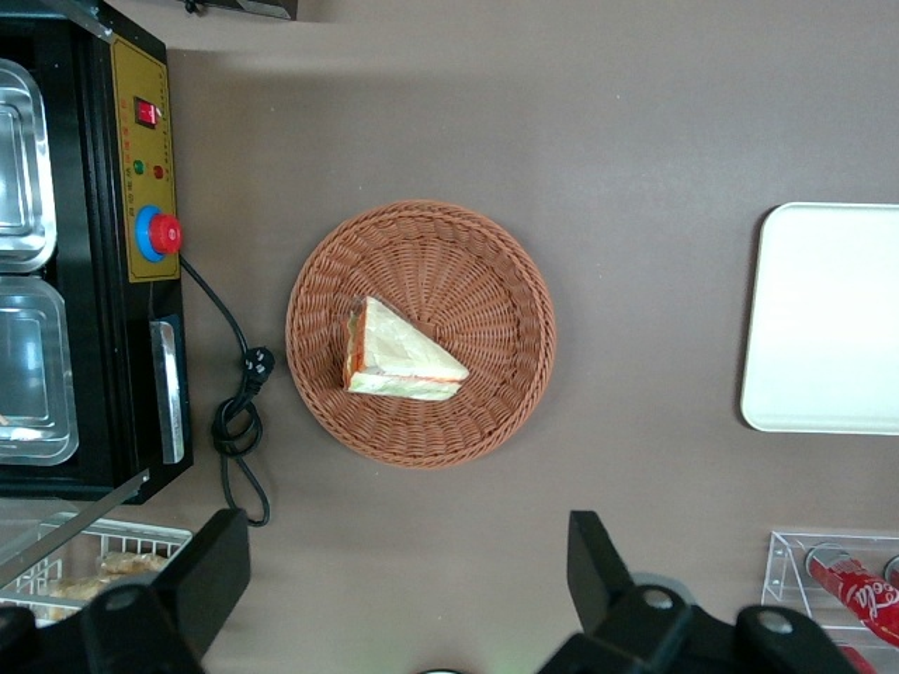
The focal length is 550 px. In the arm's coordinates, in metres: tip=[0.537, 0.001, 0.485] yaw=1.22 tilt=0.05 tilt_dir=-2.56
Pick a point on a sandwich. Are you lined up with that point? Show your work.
Sandwich: pixel (391, 358)
Spot straight below the gripper: (456, 334)
Error right in the picture: about -0.061 m
Error up in the picture: about -0.013 m
Picture right, in the arm's axes = (cos(yaw), sin(yaw)) = (cos(1.22), sin(1.22)) = (0.344, 0.939)
Picture up, in the arm's axes = (-sin(yaw), cos(yaw)) = (-0.939, 0.344)
Move = error right * picture right + error up * picture up = -0.061 * (0.344, 0.939) + (-0.013) * (-0.939, 0.344) = (-0.009, -0.062) m
Target = tip + move = (0.537, 0.001) + (-0.009, -0.062) = (0.528, -0.061) m
Distance to move = sqrt((-0.009)^2 + (-0.062)^2) = 0.063 m
Lined up (within 0.02 m)? 0.063 >= 0.02, so no
